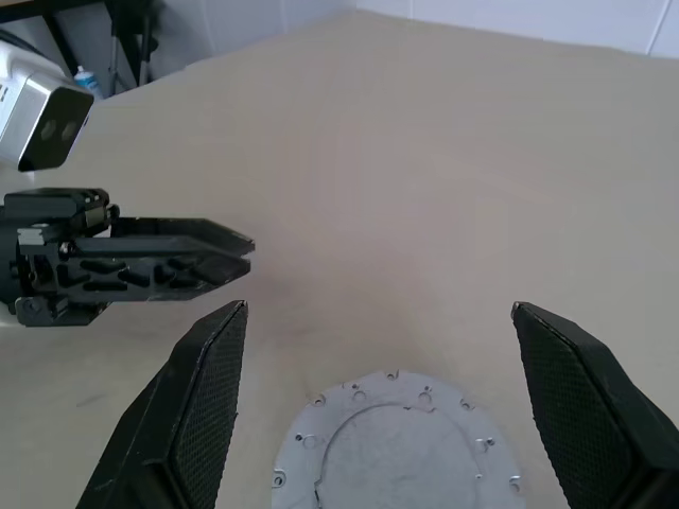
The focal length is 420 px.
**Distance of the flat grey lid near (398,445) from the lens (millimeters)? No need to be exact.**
178

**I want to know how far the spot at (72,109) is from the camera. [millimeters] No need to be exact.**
183

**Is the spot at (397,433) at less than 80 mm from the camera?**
no

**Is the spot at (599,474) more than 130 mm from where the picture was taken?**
no

